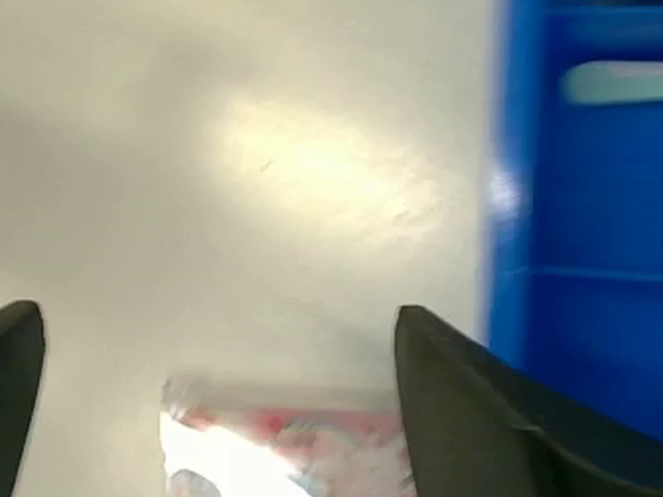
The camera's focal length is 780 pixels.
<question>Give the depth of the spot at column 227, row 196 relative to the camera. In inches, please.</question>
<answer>It's about 13.2in away.</answer>
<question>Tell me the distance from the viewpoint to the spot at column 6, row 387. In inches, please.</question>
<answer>Its depth is about 4.9in.</answer>
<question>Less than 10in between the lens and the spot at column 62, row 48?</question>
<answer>No.</answer>
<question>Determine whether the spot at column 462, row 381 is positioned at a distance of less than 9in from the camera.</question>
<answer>Yes.</answer>
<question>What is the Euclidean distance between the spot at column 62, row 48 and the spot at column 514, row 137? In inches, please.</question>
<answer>My estimate is 8.9in.</answer>
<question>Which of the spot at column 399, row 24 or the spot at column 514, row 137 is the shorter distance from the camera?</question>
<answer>The spot at column 514, row 137 sits closer.</answer>
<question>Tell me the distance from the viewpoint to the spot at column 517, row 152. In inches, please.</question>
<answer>About 9.3in.</answer>
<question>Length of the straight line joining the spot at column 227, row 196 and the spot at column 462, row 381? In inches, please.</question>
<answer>The distance is about 9.5in.</answer>
